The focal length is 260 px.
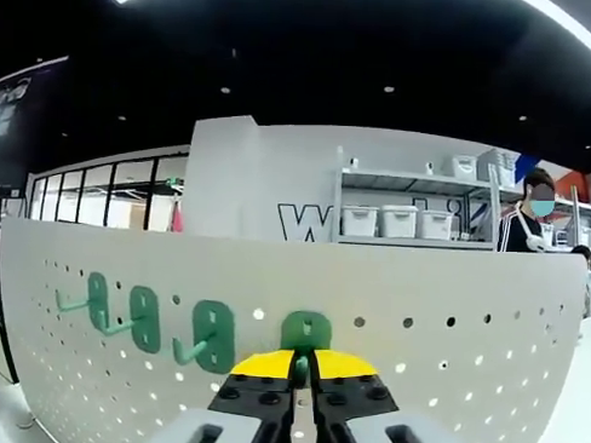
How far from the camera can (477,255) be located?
11.4cm

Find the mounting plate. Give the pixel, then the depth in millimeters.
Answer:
[443,356], 109 millimeters

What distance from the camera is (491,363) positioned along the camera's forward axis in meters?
0.102

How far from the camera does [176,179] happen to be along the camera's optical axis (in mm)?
3382

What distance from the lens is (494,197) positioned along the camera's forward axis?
5.977 feet

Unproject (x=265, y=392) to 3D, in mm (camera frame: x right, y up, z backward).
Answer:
(-10, -54, -68)

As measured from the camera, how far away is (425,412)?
0.344ft

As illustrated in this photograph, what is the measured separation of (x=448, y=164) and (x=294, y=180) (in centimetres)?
162.0

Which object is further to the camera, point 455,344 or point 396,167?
point 396,167

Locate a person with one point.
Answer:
(533, 223)

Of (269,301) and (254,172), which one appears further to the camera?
(254,172)

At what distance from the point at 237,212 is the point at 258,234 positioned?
1.027 ft

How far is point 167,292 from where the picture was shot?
133 mm

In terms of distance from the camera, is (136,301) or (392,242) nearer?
(136,301)

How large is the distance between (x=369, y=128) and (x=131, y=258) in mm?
2892

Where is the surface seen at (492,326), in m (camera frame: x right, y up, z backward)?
(0.113, -0.060, -0.106)

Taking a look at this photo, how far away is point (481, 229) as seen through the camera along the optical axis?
218.5 centimetres

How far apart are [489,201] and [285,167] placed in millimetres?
2340

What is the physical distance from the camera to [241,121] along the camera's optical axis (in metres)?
2.773
